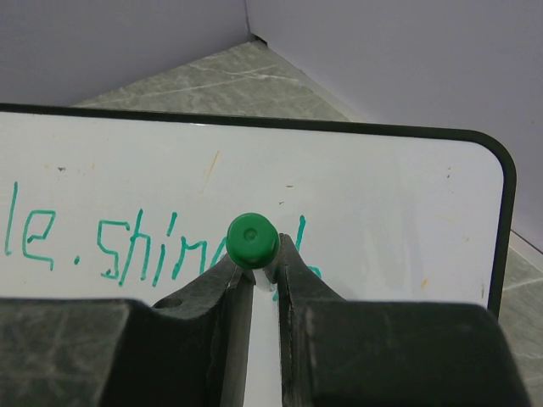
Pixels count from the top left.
Q1. Depth difference? the spot at pixel (314, 257) vs. the spot at pixel (398, 372). I need it in m.
A1. 0.155 m.

Q2. In this photo, does the marker at (252, 240) lie less than 0.2 m from the point the shot was taken from?
A2. Yes.

Q3. How far off is the spot at pixel (372, 68) from whoever took this picture? I need it in m.
A3. 0.454 m.

Q4. Along the viewing direction, how far away is the spot at pixel (397, 361)? I need it in m.
A4. 0.031 m.

Q5. Nearer to camera: the spot at pixel (314, 224), or the spot at pixel (454, 52)?
A5. The spot at pixel (314, 224).

Q6. Estimate the distance from the camera to the spot at pixel (131, 275). I need it in m.
A6. 0.209 m.

